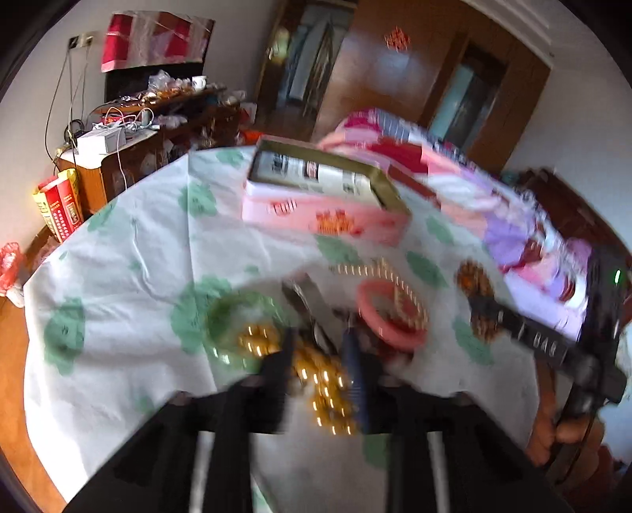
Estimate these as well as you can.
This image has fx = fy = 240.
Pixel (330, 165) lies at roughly 36 cm from the camera.
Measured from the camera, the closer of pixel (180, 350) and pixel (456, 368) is pixel (180, 350).
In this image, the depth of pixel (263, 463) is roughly 11 cm.
